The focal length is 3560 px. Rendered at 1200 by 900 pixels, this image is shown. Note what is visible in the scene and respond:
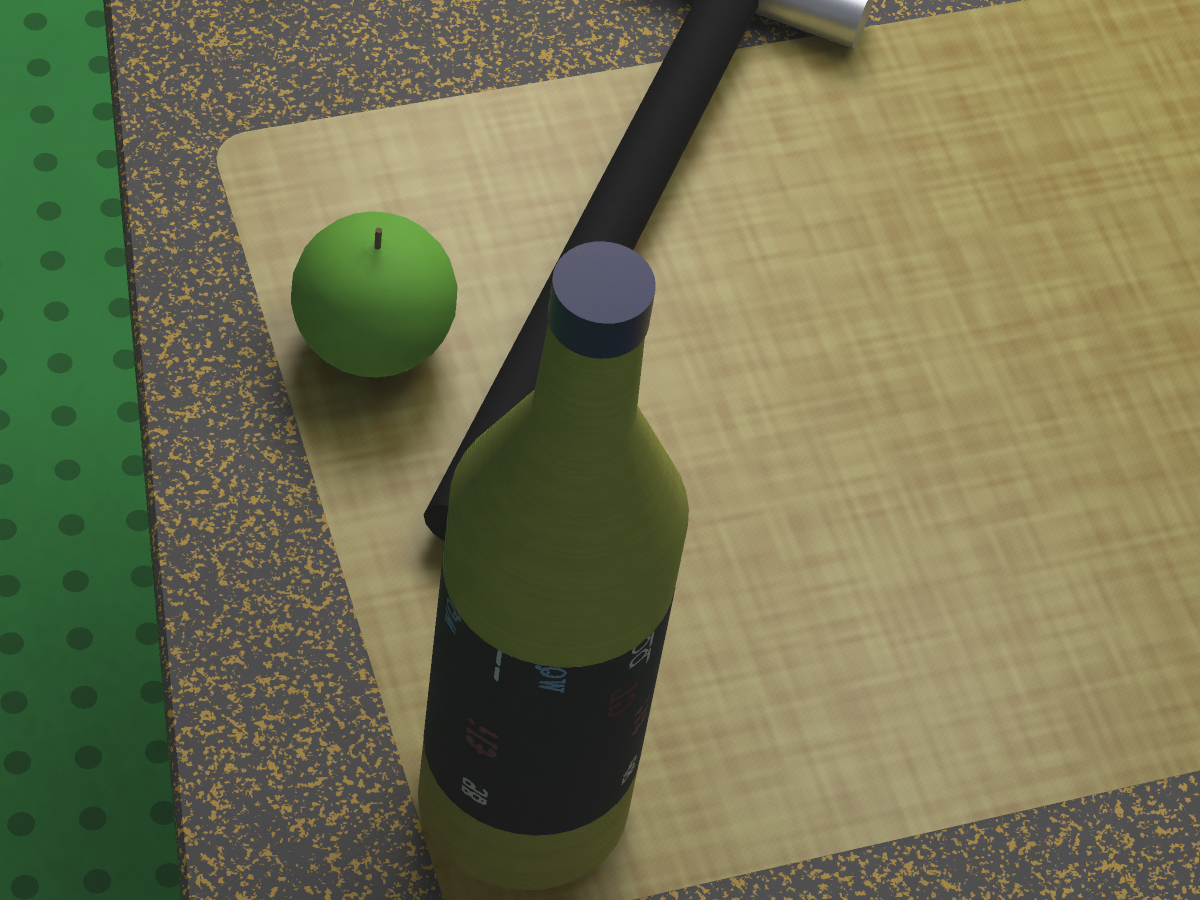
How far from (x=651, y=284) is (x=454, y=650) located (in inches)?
7.08

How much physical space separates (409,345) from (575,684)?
0.787ft

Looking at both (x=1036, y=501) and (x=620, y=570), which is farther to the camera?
(x=1036, y=501)

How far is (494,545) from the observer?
1100mm

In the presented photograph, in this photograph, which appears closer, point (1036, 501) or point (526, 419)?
point (526, 419)

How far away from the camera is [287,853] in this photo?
1.253 meters

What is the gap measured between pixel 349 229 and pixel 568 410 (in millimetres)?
306

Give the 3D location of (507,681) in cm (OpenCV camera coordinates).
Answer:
(-3.0, 7.4, 114.4)

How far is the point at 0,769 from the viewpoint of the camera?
195.5cm

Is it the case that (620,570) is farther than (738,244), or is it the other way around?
(738,244)

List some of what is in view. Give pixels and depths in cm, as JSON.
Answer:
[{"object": "bottle", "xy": [554, 598], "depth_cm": 110.0}]

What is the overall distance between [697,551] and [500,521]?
25.7 centimetres

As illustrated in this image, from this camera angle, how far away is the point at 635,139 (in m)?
1.424

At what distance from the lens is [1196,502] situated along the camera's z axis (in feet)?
4.520

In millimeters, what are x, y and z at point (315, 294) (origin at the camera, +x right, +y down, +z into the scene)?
(-107, -58, 1337)

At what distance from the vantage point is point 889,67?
1.492 meters

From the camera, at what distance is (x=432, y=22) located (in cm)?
148.2

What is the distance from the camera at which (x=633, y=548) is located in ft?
3.602
